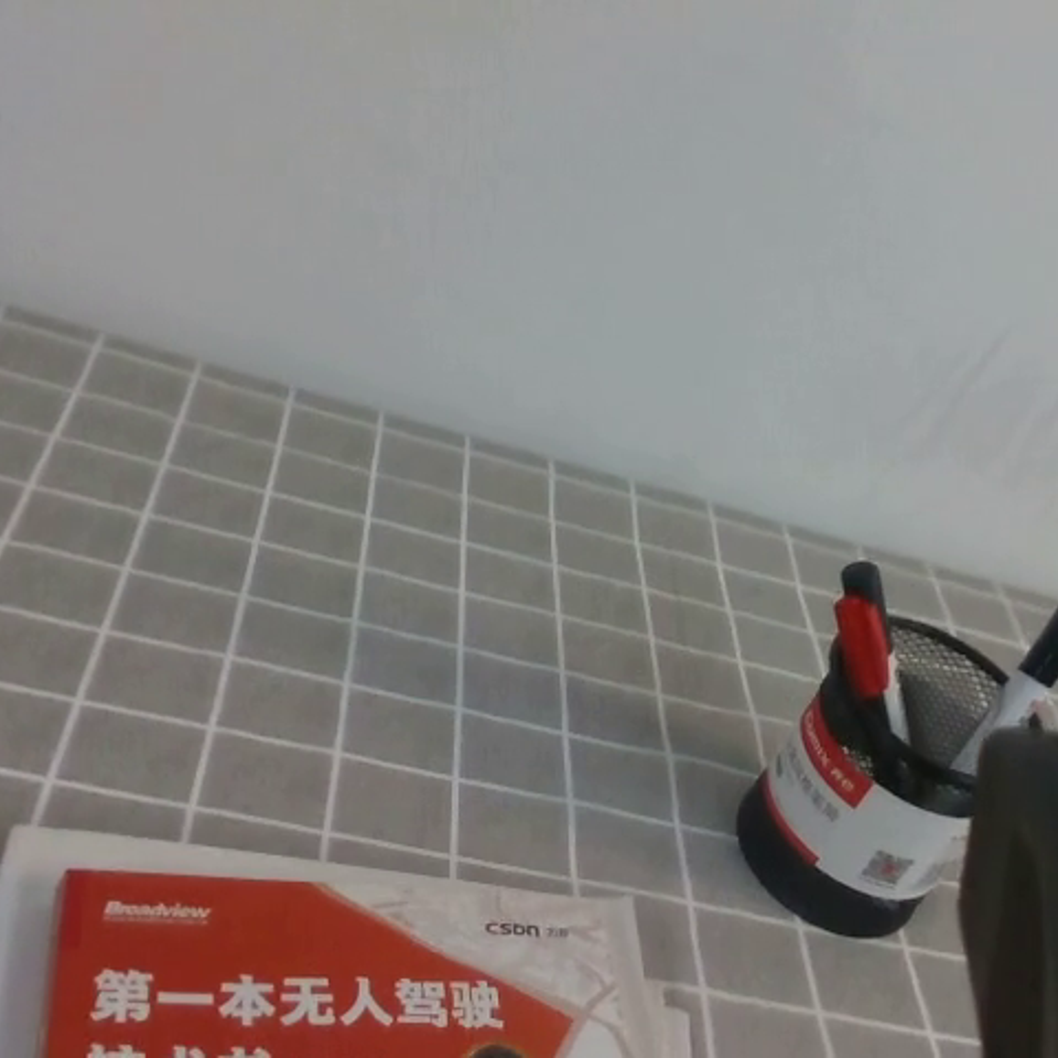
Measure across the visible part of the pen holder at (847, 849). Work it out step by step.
Physical size ≈ 13.0 cm
Edge pixels: (801, 915), (959, 642)
Size in pixels = √((959 - 801)² + (915 - 642)²) = 315 px
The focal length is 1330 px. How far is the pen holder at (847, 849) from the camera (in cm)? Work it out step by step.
Distance = focal length · physical size / size in pixels = 1330 · 13.0 / 315 = 54.9 cm
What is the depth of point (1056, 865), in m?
0.088
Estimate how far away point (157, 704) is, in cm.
51.3
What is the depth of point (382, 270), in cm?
69.2
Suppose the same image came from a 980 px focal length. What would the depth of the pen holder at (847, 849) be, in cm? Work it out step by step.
Distance = focal length · physical size / size in pixels = 980 · 13.0 / 315 = 40.4 cm
